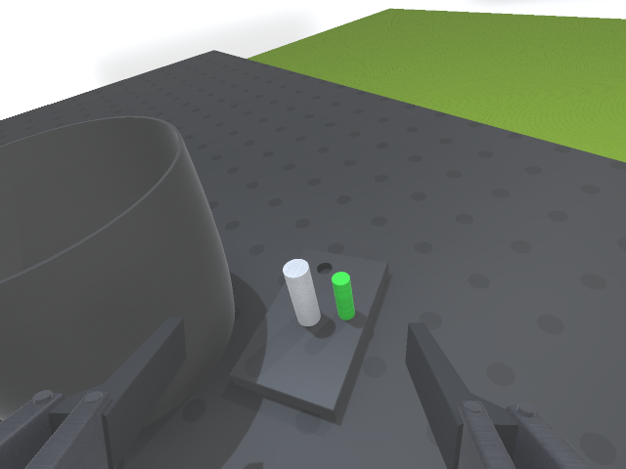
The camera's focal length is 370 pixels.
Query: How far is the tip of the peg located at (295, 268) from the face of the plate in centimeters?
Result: 4.8 centimetres
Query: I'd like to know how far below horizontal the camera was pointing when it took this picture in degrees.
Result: 39 degrees
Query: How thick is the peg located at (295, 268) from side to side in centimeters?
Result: 1.6 centimetres
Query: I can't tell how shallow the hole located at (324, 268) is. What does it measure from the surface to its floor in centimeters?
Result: 0.7 centimetres
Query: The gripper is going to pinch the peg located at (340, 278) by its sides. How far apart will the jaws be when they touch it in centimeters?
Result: 1.1 centimetres
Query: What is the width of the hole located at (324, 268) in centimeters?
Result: 1.3 centimetres
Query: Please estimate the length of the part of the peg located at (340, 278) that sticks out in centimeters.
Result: 3.5 centimetres
